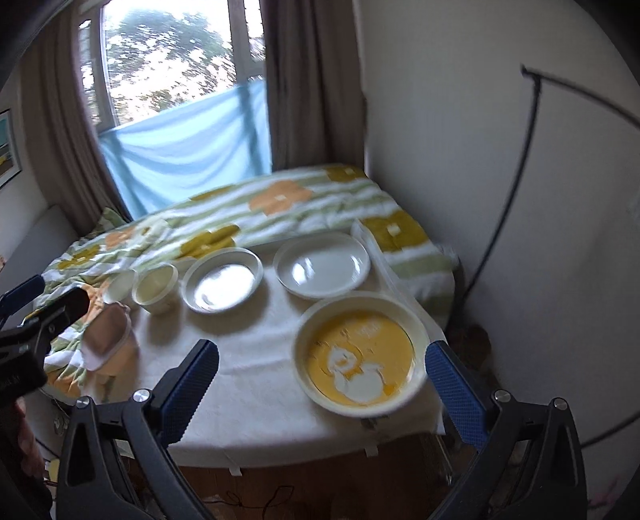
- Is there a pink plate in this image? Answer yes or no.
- No.
